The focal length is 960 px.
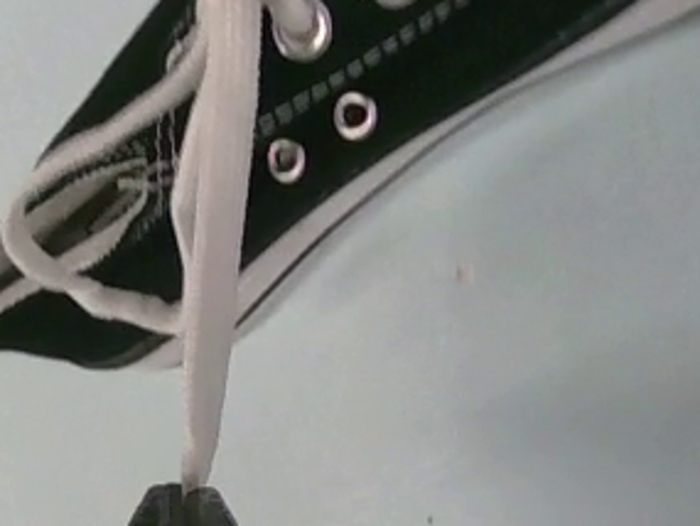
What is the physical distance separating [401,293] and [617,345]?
48 mm

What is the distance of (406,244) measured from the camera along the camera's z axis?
224 millimetres

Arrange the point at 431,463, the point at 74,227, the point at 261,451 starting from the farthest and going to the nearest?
the point at 261,451, the point at 431,463, the point at 74,227

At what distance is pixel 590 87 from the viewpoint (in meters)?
0.207

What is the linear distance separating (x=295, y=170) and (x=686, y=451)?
0.094 meters

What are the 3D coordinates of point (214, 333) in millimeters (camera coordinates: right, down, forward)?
(-22, 11, 154)

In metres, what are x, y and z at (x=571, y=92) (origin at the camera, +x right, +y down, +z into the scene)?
(0.043, -0.033, 0.209)

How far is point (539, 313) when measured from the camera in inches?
8.31

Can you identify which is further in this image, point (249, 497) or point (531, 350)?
point (249, 497)

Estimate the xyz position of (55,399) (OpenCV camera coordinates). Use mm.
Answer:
(-87, 40, 274)

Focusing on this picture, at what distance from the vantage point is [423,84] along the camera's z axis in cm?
18.5

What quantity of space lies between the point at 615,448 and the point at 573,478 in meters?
0.011

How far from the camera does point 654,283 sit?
201mm

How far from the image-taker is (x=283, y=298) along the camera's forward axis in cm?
23.9

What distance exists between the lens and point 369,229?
228 millimetres

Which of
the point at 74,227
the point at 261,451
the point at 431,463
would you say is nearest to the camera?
the point at 74,227

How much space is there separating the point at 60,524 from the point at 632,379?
168mm

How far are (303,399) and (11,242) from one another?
8.3cm

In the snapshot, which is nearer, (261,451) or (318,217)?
(318,217)

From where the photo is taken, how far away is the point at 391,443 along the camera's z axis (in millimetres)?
225

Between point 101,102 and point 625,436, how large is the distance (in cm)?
12.9

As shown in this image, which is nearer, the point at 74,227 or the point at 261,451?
the point at 74,227

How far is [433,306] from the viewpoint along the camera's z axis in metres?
0.221
